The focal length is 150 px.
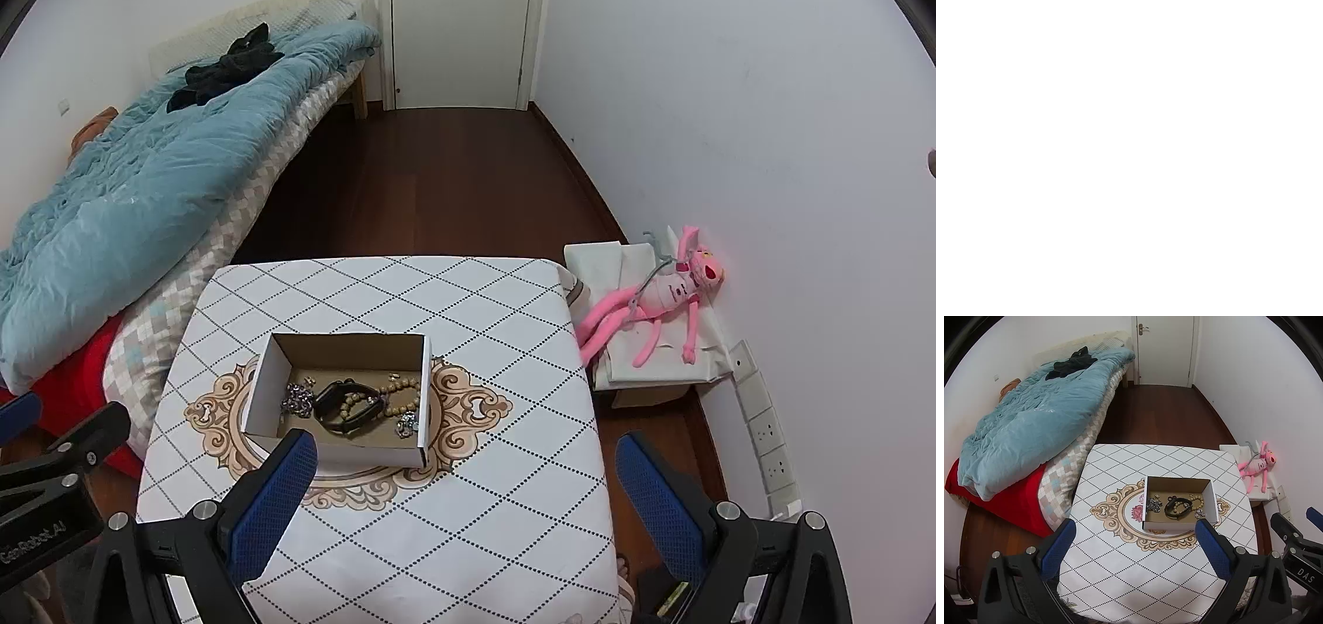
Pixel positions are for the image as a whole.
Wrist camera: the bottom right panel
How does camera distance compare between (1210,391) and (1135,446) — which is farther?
(1210,391)

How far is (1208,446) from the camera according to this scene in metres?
1.13

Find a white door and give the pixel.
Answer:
[1165,348]

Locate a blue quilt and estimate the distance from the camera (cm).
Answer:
(1034, 420), 37.8 cm

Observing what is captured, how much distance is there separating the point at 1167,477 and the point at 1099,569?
28.2 centimetres

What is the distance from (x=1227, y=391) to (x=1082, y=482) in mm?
1471

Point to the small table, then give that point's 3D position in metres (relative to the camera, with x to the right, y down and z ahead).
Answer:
(1123, 571), at (-0.025, 0.221, 0.287)

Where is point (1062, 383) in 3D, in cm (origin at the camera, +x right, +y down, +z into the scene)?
(-55.6, -72.0, 85.0)

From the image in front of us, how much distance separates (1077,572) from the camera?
28.2 cm

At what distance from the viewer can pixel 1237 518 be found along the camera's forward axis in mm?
341

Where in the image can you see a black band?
[1177,509]

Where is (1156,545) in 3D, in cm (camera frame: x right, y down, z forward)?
(5.2, 16.5, 32.3)

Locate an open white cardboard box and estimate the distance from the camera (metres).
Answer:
(1211, 500), 0.326 metres

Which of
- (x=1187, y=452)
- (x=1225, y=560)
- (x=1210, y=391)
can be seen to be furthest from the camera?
(x=1210, y=391)

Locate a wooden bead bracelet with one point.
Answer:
[1197, 502]

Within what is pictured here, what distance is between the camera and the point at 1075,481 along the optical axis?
1.555ft

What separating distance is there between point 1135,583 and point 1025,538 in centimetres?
88.8

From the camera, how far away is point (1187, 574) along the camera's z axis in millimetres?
274

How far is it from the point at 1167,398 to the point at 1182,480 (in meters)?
1.66

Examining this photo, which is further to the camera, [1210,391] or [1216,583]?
[1210,391]

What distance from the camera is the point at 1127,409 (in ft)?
4.79

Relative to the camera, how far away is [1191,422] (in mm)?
1319

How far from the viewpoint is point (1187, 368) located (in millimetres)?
1620
